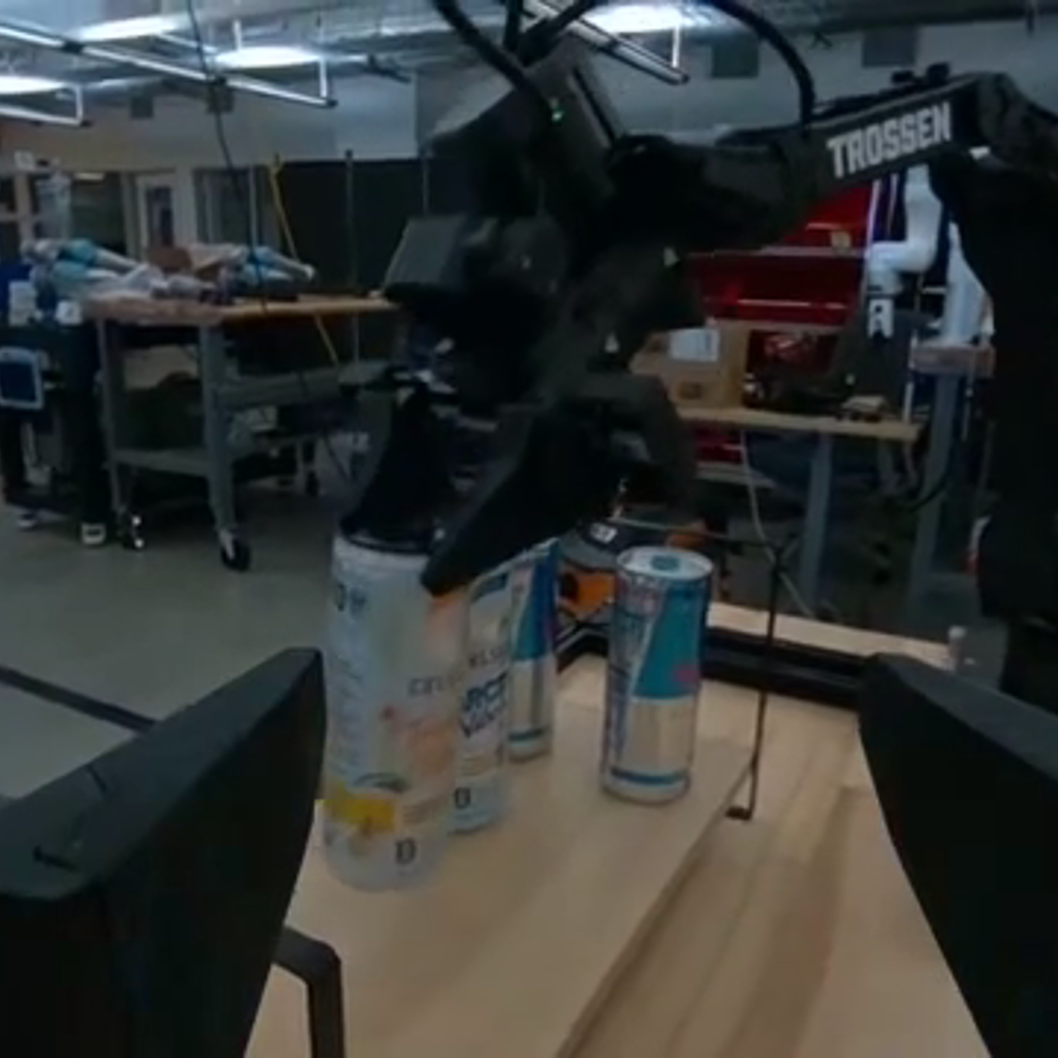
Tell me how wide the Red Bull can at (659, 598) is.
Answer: 4.9 cm
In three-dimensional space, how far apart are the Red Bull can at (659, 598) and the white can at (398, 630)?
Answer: 16.9 cm
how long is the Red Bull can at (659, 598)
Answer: 14.3 cm
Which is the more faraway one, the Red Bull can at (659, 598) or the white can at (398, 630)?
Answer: the Red Bull can
